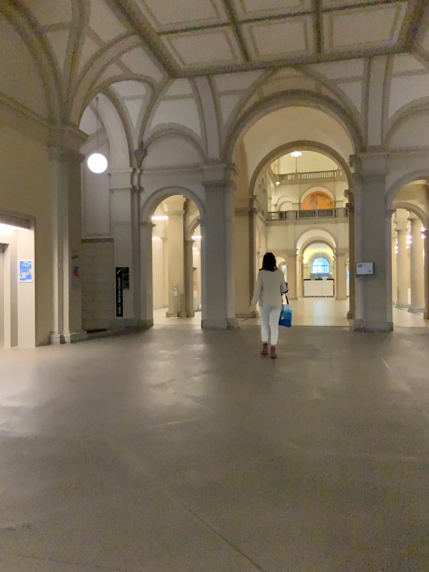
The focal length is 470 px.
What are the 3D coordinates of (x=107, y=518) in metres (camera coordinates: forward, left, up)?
(2.39, 0.55, -1.18)

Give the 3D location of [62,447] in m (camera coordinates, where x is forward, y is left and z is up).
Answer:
(3.46, 1.11, -1.18)

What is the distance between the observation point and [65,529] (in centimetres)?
230

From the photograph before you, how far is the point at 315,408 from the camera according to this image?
4367mm

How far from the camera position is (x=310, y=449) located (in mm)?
3344

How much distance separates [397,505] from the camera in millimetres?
2514

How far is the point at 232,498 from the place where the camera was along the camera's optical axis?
2600mm

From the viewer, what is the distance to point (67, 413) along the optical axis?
14.2 feet

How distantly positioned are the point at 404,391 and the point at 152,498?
129 inches

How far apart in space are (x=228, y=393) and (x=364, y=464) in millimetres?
2091

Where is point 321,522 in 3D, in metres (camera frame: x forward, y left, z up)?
(2.33, -0.52, -1.17)

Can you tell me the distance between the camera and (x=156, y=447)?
11.3 ft

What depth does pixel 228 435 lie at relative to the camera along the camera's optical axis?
12.0ft

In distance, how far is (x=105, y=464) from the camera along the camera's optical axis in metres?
3.10
